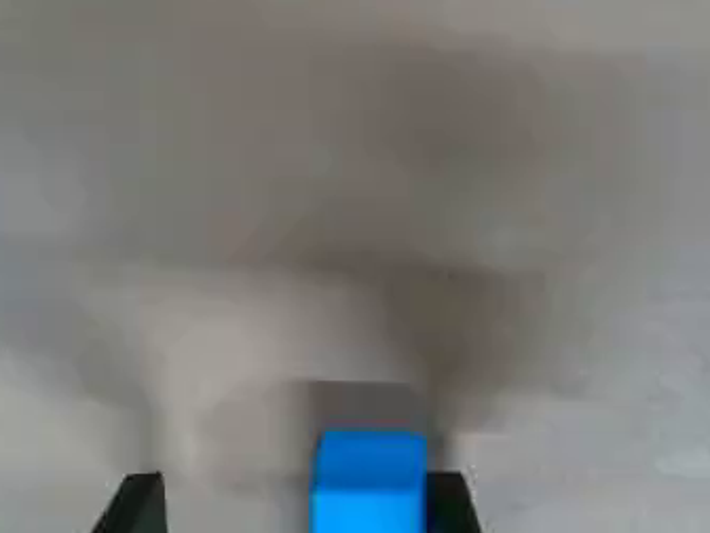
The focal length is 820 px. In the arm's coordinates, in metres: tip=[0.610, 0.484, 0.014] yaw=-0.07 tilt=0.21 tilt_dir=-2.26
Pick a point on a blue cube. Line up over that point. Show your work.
Blue cube: pixel (368, 519)
Going straight down, the gripper lands at: (304, 485)
Gap right in the image ≈ 0.015 m
Gap up in the image ≈ 0.009 m (measured in the arm's xy plane; from this camera angle, the point appears below the landing spot)
Image right, in the arm's axes = (cos(yaw), sin(yaw)) = (cos(-0.07), sin(-0.07)) = (0.998, -0.070)
Image up, in the arm's axes = (-sin(yaw), cos(yaw)) = (0.070, 0.998)
Move = gap right × image right + gap up × image up = 0.015 × (0.998, -0.070) + 0.009 × (0.070, 0.998) = (0.016, 0.008) m
Goal = tip + move = (0.610, 0.484) + (0.016, 0.008) = (0.626, 0.492) m
Length of the move = √(0.016² + 0.008²) = 0.018 m
Already lined up (within 0.02 m)? 0.018 < 0.02, so yes
